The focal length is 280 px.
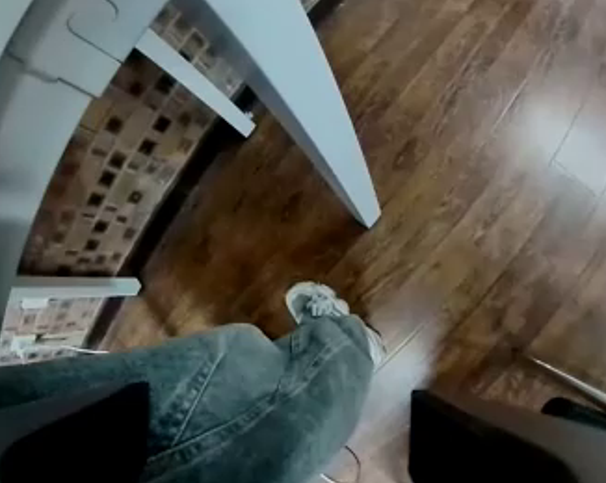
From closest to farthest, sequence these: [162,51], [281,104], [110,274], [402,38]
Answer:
[281,104] < [162,51] < [402,38] < [110,274]

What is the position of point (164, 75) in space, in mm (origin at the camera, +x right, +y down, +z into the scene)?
(-297, -372, 530)

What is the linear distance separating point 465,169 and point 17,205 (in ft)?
2.109

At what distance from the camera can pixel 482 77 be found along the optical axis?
52.5 cm

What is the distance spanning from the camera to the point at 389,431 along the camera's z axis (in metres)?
0.513

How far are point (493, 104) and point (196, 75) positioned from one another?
0.616 meters

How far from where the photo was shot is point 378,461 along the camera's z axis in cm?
50.9

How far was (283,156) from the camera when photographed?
666mm

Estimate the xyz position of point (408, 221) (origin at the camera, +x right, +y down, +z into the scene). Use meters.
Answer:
(0.212, -0.040, 0.555)

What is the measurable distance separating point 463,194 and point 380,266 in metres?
0.222

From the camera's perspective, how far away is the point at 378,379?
53.6cm

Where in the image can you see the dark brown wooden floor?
(562,67)

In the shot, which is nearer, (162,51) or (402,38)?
(162,51)

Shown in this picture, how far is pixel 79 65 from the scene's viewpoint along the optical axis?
0.259 ft

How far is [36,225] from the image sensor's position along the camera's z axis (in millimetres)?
478

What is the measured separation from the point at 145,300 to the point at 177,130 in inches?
20.07

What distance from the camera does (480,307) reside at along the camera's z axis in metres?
0.490

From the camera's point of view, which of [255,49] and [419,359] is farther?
[419,359]
